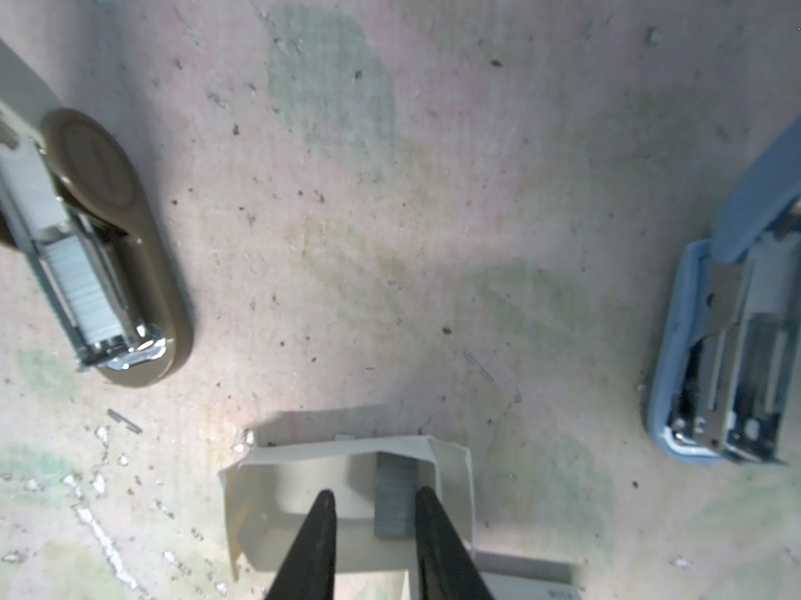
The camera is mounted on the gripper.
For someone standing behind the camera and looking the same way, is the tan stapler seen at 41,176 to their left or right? left
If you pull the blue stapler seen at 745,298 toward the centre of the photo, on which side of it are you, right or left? left
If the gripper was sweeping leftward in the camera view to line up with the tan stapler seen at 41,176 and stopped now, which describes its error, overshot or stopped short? stopped short
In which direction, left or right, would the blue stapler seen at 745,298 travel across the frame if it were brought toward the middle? left
